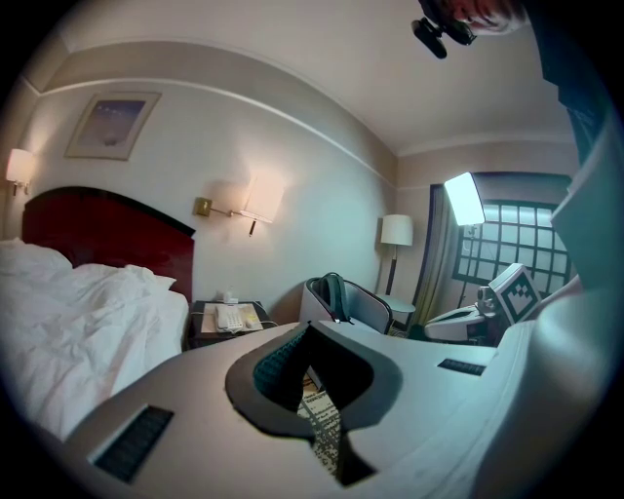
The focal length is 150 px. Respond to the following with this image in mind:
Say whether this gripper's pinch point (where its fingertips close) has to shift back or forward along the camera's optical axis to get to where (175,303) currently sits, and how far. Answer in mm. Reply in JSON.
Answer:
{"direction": "forward", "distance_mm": 568}

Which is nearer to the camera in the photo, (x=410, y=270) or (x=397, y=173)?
(x=410, y=270)

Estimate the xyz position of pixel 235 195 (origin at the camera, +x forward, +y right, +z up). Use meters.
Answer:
(1.007, -0.547, 0.376)

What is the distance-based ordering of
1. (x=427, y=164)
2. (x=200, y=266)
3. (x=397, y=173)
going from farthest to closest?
(x=397, y=173) → (x=427, y=164) → (x=200, y=266)

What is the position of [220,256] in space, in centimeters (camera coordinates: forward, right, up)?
(100.0, -65.2, -8.3)

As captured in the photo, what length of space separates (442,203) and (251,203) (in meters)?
2.450

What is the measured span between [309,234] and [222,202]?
31.30 inches

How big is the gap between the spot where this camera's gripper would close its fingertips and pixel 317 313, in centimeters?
101.8

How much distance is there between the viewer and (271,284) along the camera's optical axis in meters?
1.246

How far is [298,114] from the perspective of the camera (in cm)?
117.5

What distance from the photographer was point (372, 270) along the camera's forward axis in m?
2.076

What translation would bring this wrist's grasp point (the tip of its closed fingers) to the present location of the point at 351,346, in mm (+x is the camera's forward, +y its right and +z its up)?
(-37, 16, -4)

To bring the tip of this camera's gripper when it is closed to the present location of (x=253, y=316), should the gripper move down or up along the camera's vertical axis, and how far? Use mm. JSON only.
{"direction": "down", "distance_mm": 435}

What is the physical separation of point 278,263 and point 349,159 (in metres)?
1.442

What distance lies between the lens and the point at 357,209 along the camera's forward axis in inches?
68.33

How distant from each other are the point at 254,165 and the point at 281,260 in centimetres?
82.3

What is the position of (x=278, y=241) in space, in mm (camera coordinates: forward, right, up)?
(1236, -259, 38)

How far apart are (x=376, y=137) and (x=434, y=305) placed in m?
2.621

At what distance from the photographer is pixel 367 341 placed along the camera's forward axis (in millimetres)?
76

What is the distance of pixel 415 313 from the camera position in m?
1.795

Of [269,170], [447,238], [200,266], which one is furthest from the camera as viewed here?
[447,238]

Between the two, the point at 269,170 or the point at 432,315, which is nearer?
the point at 269,170

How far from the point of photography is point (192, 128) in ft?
2.433

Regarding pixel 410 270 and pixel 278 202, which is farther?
pixel 410 270

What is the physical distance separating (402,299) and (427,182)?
186.6cm

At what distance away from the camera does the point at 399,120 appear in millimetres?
1473

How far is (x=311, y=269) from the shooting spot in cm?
146.0
